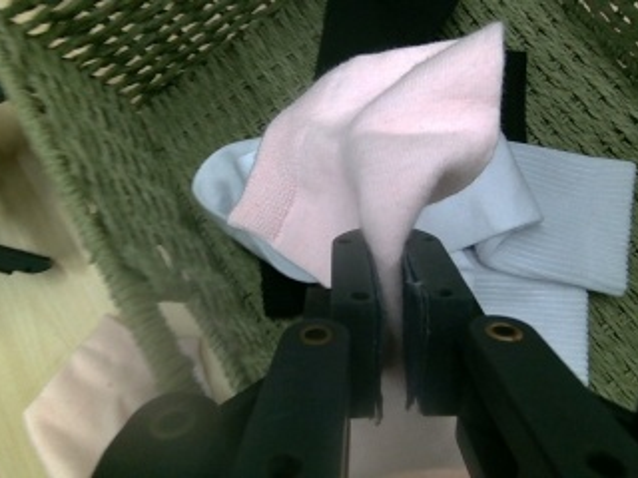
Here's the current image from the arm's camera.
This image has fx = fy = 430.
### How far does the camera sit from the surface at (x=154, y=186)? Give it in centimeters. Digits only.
23.3

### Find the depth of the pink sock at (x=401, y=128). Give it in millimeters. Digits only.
105

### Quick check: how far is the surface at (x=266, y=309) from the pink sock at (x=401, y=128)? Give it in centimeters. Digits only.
16.4

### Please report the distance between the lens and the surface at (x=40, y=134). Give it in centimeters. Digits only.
16.2

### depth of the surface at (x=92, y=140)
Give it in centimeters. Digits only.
19.9

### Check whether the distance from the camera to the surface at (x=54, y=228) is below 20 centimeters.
No

